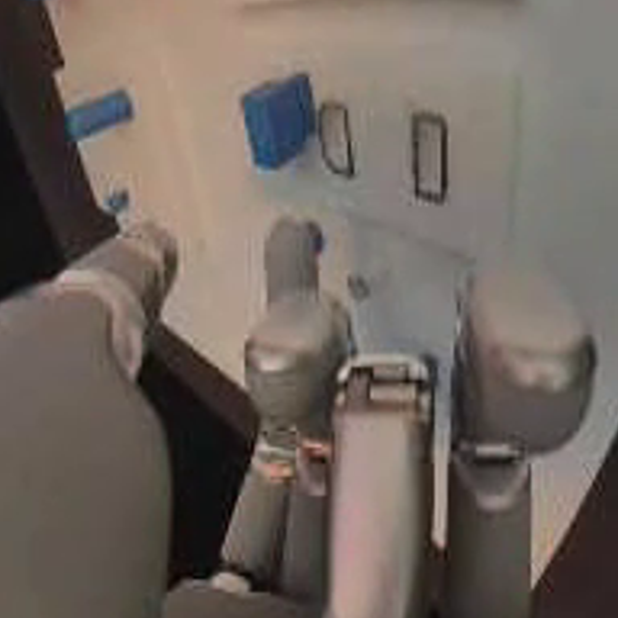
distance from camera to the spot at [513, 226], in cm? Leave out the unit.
13.3
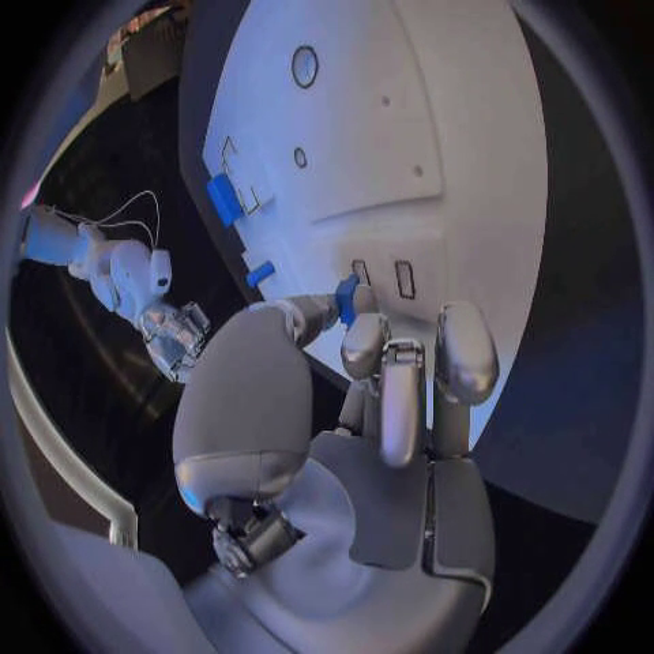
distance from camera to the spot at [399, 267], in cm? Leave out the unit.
11.2
